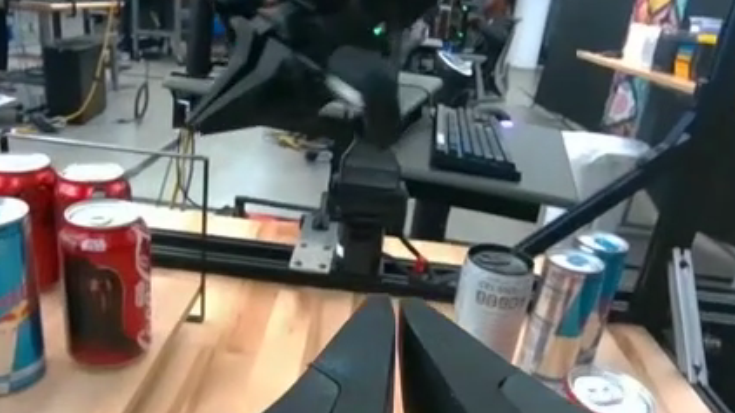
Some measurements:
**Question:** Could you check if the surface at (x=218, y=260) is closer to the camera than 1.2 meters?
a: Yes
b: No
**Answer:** a

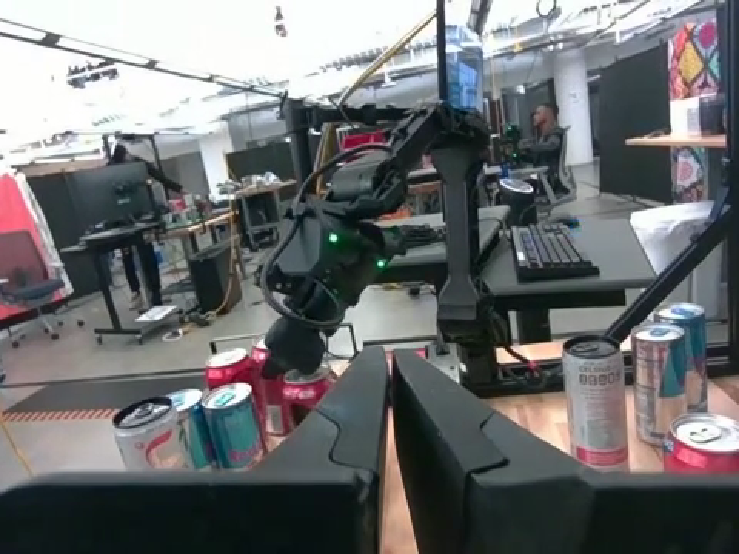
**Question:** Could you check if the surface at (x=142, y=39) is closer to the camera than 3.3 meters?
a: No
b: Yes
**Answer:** a

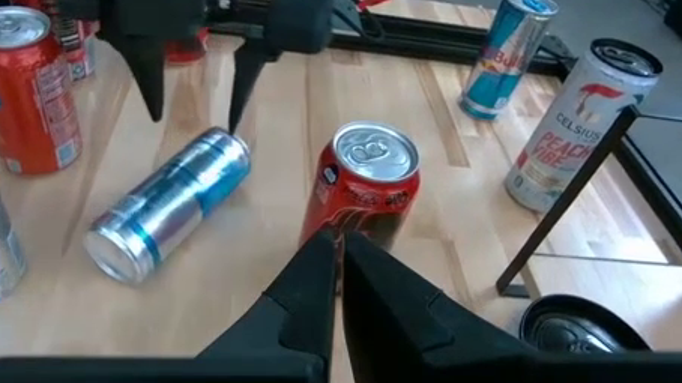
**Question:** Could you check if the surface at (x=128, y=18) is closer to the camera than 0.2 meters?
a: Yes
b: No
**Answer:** b

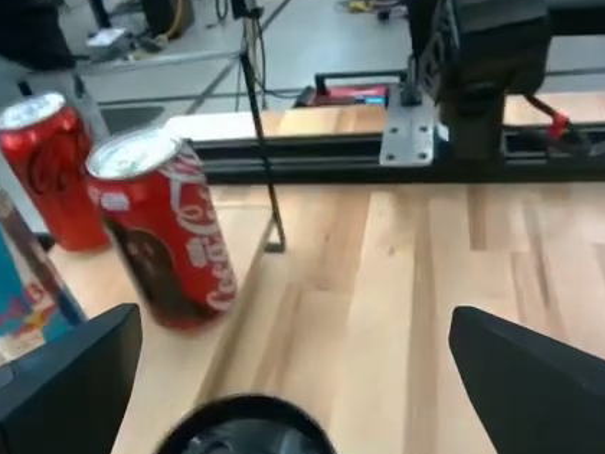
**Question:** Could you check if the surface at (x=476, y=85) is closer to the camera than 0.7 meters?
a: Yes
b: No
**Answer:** a

